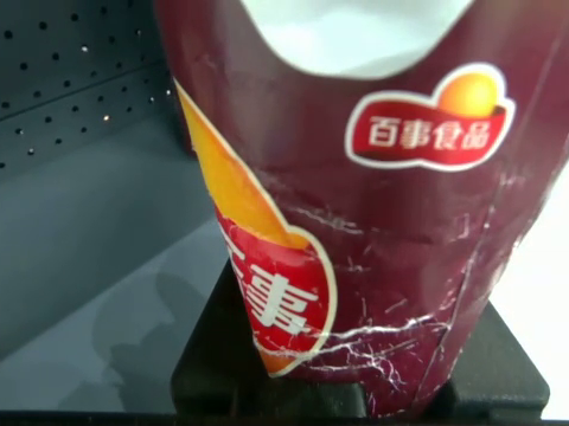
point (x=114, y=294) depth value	28.5cm.
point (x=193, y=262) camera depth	31.3cm.
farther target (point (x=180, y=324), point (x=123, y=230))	Point (x=123, y=230).
